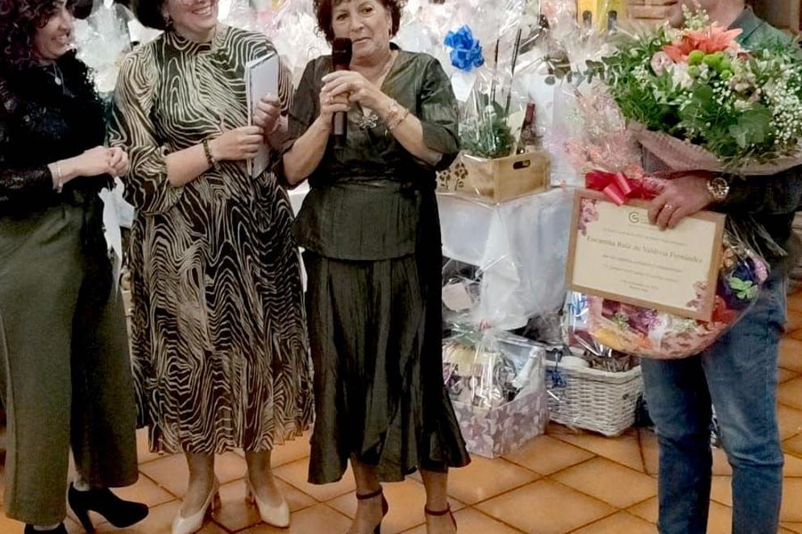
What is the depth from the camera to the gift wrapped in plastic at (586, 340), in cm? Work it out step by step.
Opposite edges: (567, 292), (629, 370)
True span across the view: about 30.8 cm
Span in pixels = sqrt((629 - 567)^2 + (370 - 292)^2) = 100 px
Focal length: about 1140 px
Depth = focal length * true span / span in pixels = 1140 * 30.8 / 100 = 351.1 cm
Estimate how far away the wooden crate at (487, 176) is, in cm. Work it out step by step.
Opposite edges: (437, 181), (550, 174)
True span across the view: about 34.1 cm
Span in pixels = sqrt((550 - 437)^2 + (181 - 174)^2) = 113 px
Depth = focal length * true span / span in pixels = 1140 * 34.1 / 113 = 344.0 cm
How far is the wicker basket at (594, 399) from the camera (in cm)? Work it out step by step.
Opposite edges: (546, 392), (642, 392)
True span across the view: about 29.5 cm
Span in pixels = 642 - 546 = 96 px
Depth = focal length * true span / span in pixels = 1140 * 29.5 / 96 = 350.3 cm
